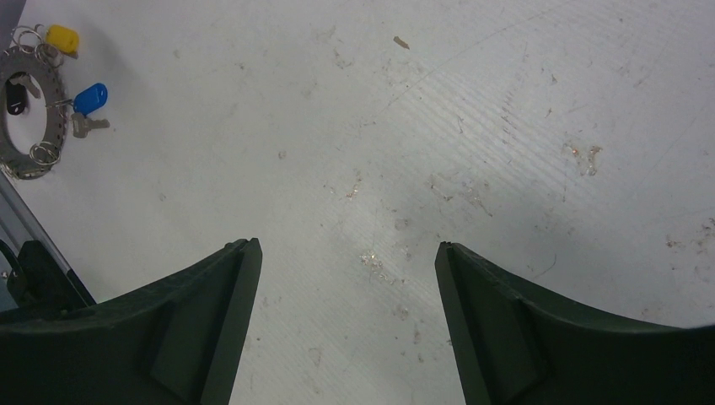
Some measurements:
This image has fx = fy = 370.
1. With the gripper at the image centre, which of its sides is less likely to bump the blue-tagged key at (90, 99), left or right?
right
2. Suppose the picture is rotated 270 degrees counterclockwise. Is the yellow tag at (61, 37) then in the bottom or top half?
top
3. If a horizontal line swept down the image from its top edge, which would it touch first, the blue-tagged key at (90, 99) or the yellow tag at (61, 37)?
the yellow tag
